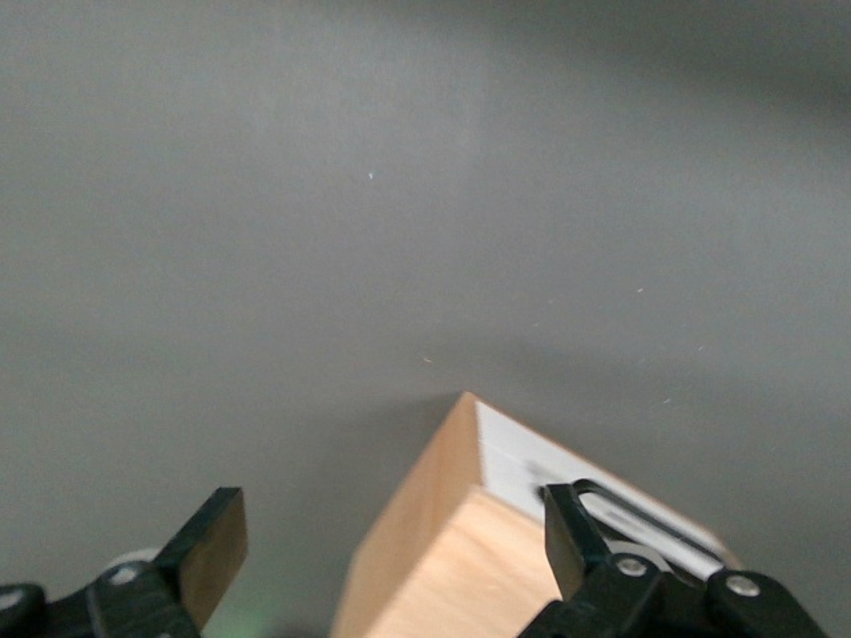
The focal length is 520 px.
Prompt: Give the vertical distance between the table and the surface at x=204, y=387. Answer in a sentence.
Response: Its height is 0.0 cm.

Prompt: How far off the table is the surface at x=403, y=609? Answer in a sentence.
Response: It's 21.6 cm up.

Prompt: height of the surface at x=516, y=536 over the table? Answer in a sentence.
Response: Its height is 21.7 cm.

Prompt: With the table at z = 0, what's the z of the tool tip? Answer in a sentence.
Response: The drop is 40.4 cm.

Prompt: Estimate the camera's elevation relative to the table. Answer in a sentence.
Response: The camera is at 55.0 cm.

